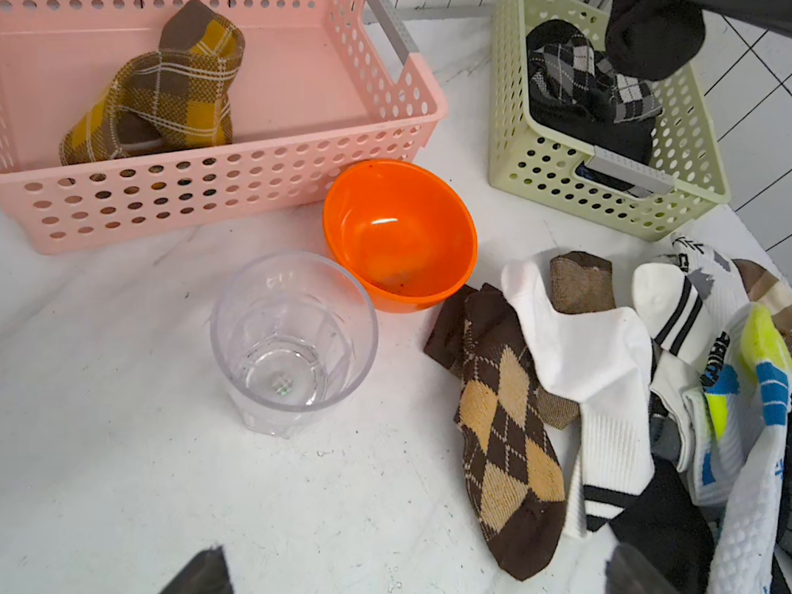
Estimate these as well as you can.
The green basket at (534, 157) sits 384 millimeters from the gripper's fingertips.
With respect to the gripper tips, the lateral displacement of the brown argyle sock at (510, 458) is 75 millimeters to the right.
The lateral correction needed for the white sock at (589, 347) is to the right.
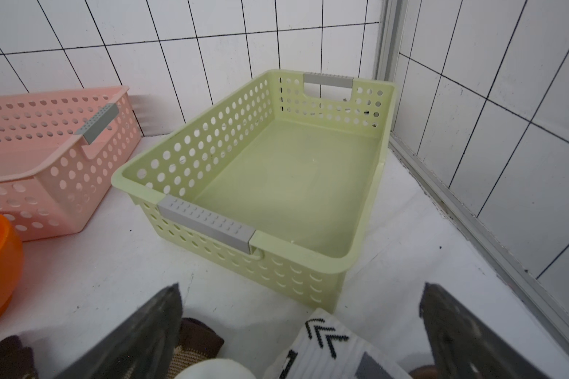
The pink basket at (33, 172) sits 261 millimeters from the gripper's fingertips.
